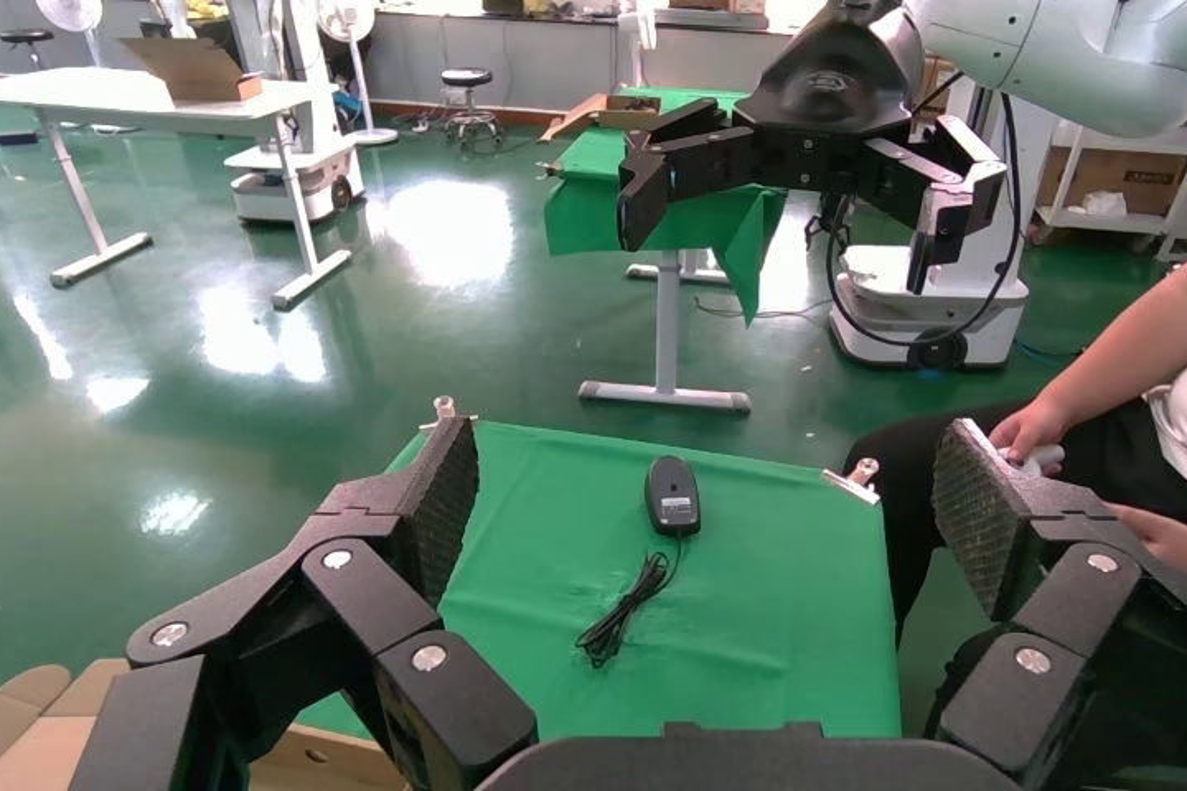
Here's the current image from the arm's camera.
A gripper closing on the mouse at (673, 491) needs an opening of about 6.2 cm.
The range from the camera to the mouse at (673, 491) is 84.8 cm.
